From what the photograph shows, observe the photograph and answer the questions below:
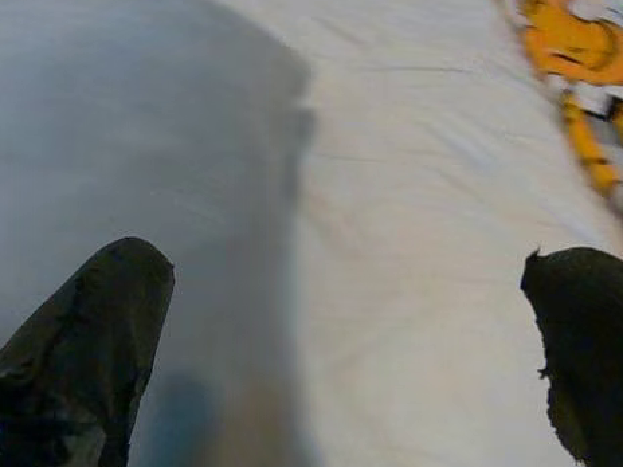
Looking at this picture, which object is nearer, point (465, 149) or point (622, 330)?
point (622, 330)

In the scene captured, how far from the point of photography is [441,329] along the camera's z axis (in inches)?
12.12

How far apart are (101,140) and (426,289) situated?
0.700 ft

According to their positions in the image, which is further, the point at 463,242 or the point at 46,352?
the point at 463,242

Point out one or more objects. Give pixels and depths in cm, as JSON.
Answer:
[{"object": "pillow", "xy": [55, 109], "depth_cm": 18.4}]

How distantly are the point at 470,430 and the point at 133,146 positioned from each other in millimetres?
203

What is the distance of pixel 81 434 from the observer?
0.208ft

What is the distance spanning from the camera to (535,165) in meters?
0.418

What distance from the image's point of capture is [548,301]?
3.70 inches

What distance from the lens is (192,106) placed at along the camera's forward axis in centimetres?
21.2

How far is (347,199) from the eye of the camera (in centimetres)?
38.3

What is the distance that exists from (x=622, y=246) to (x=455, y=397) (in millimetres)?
170

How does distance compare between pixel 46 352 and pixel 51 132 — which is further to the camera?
pixel 51 132

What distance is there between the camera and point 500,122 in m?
0.460

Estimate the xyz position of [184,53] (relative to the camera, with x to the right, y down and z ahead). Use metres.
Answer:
(-0.055, -0.078, 0.236)

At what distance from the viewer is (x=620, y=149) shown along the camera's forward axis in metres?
0.419

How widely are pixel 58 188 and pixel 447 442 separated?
206 millimetres

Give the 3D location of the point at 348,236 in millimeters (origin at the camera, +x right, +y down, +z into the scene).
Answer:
(24, 3, 357)
